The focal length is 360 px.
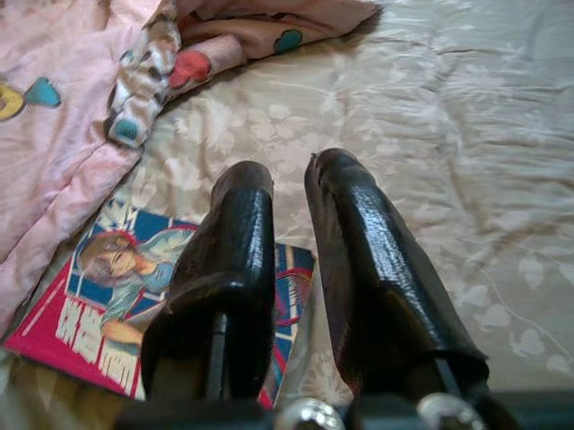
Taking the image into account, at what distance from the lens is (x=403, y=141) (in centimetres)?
42.0

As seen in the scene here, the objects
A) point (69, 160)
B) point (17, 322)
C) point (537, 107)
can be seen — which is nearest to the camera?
point (17, 322)

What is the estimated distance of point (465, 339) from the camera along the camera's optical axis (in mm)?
70

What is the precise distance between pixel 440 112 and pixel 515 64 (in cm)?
17.3

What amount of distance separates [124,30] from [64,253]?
0.342m

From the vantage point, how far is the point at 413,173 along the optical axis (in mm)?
388

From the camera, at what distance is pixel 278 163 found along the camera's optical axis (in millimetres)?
399

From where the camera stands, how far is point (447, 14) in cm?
61.0

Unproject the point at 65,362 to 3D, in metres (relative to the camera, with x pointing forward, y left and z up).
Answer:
(0.261, 0.160, -0.110)

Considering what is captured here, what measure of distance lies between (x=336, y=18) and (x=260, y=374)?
0.571m

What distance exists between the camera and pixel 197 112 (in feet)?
1.481

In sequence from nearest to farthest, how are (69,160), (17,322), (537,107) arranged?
1. (17,322)
2. (69,160)
3. (537,107)

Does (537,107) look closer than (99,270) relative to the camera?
No

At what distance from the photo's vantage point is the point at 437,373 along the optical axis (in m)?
0.065

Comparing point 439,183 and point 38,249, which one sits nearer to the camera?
point 38,249

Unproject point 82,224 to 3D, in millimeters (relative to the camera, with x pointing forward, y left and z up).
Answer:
(327, 184, -11)

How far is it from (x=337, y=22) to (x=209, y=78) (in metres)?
0.223

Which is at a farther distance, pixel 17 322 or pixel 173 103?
pixel 173 103

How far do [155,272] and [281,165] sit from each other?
0.574 feet

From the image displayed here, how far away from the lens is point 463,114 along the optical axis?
44.9 centimetres

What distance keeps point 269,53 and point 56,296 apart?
41.5 centimetres

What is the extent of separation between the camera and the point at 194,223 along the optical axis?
0.335 m

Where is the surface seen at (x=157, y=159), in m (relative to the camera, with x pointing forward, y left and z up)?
(0.400, 0.141, 0.060)
